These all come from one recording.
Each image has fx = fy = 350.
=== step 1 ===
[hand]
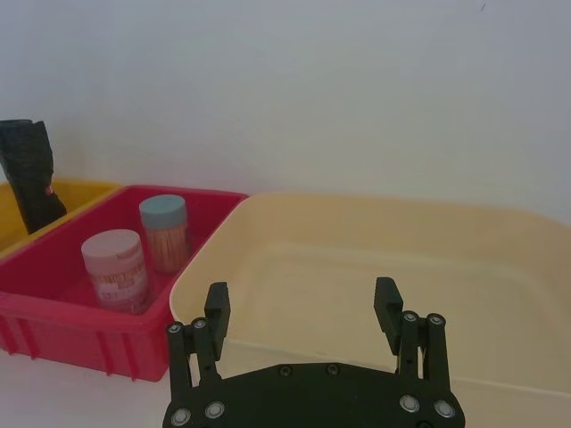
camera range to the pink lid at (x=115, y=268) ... 30.6 centimetres
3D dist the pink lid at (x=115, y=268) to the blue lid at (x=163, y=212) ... 8.7 centimetres
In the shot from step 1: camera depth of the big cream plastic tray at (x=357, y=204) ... 42.4 centimetres
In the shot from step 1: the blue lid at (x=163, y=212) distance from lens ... 37.5 centimetres
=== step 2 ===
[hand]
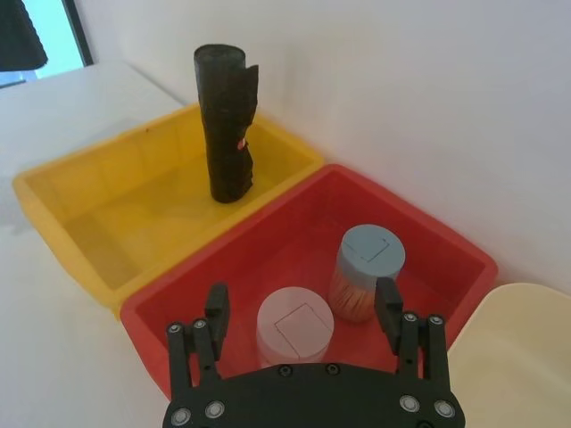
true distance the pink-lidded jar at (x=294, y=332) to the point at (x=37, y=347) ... 22.2 centimetres
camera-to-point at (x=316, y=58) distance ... 32.9 centimetres
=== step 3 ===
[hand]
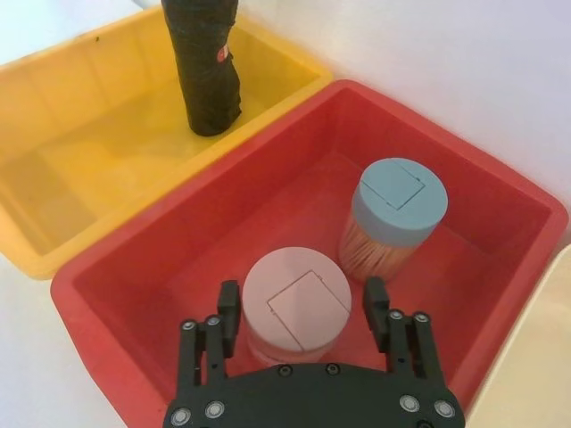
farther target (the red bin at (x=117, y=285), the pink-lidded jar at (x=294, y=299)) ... The red bin
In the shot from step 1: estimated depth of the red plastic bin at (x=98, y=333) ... 26.0 centimetres
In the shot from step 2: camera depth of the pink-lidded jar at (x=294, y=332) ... 22.0 centimetres
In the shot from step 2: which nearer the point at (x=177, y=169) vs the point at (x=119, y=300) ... The point at (x=119, y=300)
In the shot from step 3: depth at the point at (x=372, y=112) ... 26.1 centimetres
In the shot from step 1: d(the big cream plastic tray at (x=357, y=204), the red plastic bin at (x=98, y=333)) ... 29.6 centimetres
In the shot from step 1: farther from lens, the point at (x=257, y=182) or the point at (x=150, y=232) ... The point at (x=257, y=182)
